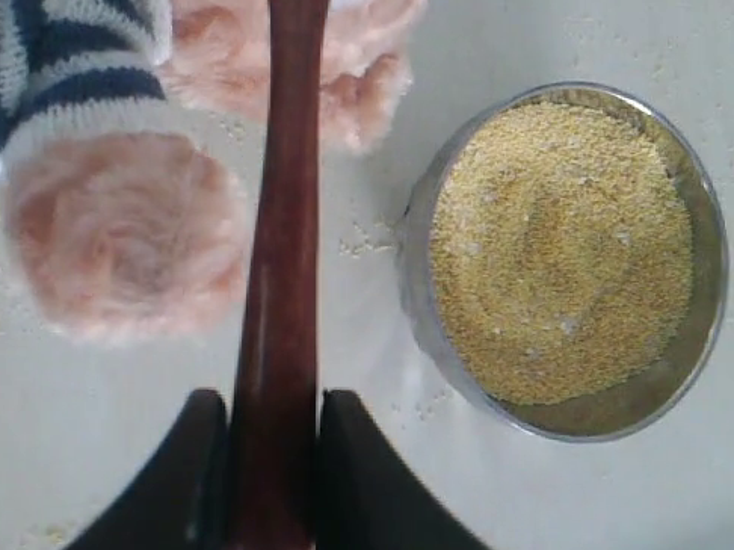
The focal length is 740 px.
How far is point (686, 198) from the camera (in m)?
0.31
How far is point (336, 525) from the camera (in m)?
0.09
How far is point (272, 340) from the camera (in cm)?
10.6
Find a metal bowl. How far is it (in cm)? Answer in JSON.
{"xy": [613, 413], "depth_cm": 30.0}
